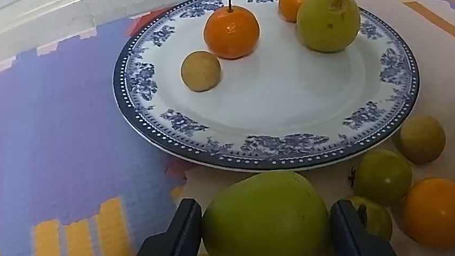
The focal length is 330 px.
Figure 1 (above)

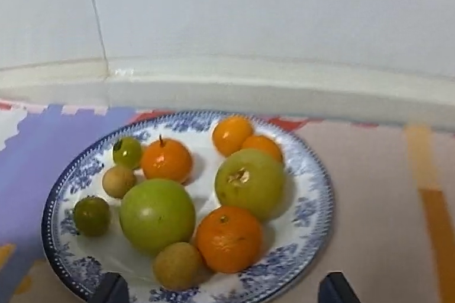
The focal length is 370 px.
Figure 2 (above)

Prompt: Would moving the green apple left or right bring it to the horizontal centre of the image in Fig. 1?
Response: left

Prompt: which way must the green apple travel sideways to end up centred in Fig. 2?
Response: right

